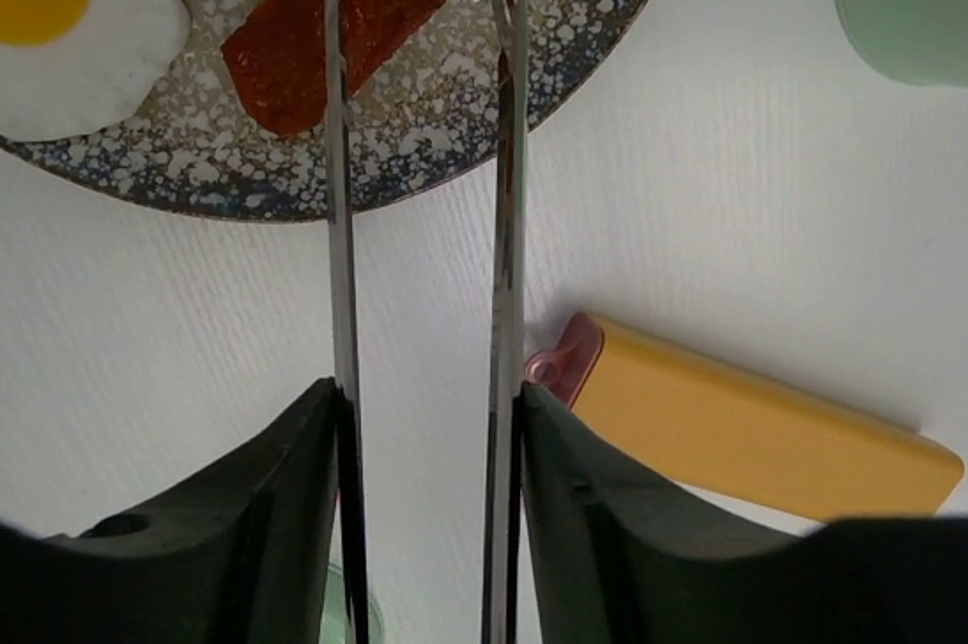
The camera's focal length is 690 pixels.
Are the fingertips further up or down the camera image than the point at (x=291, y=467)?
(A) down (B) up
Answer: (B)
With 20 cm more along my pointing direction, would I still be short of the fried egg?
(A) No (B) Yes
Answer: (A)
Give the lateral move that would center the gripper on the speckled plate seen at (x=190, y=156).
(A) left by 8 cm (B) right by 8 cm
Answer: (A)
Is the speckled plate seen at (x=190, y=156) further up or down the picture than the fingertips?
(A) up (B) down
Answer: (A)
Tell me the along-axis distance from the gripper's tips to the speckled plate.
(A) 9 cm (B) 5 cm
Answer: (A)
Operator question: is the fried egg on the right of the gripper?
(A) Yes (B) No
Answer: (B)
